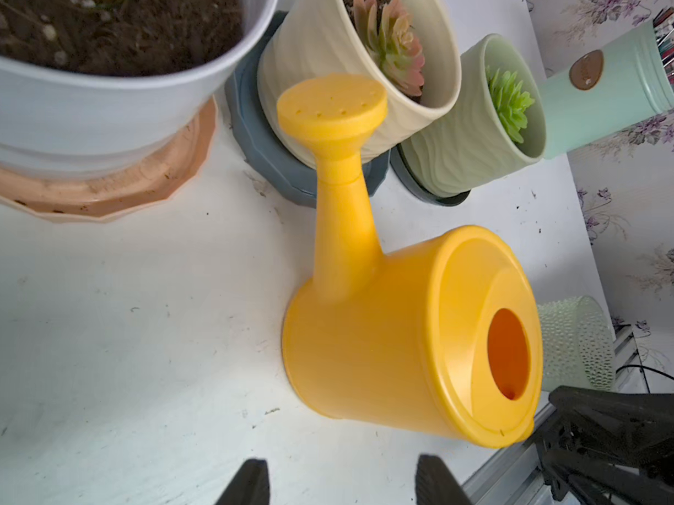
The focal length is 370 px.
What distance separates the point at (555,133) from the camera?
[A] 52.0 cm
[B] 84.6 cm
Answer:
[A] 52.0 cm
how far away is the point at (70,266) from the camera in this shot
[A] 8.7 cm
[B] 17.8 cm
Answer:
[B] 17.8 cm
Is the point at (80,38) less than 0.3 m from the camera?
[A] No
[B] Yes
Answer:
[B] Yes
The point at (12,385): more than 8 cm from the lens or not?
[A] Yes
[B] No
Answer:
[A] Yes
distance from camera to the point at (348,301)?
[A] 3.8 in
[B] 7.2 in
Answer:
[B] 7.2 in
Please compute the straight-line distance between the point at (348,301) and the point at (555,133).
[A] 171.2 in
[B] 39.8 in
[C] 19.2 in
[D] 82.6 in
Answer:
[C] 19.2 in
